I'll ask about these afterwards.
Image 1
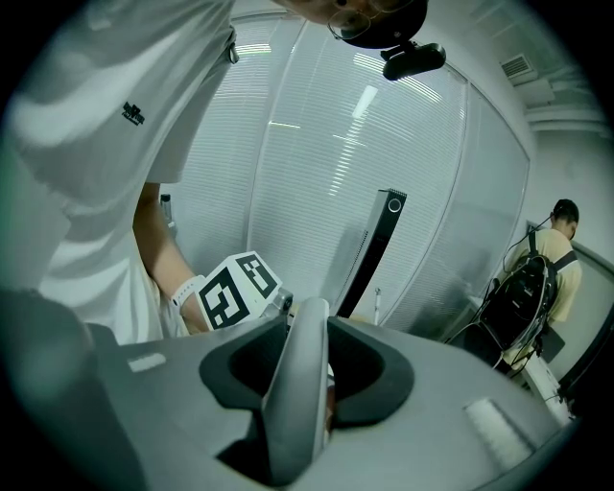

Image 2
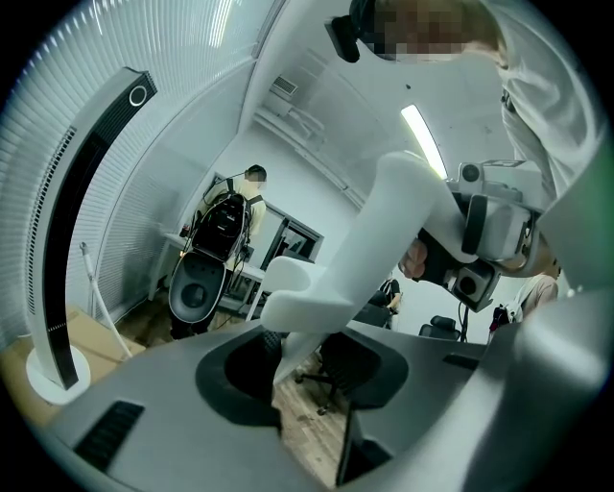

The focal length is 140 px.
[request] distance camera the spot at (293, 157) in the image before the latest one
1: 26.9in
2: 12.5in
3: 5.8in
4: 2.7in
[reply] 1
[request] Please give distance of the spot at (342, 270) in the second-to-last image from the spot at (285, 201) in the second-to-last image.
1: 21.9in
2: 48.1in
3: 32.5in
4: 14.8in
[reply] 1
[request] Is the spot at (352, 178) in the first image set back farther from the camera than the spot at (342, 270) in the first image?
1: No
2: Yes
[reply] 1
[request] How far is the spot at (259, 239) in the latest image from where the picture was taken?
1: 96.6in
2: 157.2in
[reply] 1
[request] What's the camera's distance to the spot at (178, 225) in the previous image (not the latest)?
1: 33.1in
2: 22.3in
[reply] 1
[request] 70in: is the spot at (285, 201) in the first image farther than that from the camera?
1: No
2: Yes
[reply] 1
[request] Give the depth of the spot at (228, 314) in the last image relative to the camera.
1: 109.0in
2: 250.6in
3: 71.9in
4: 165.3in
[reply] 3
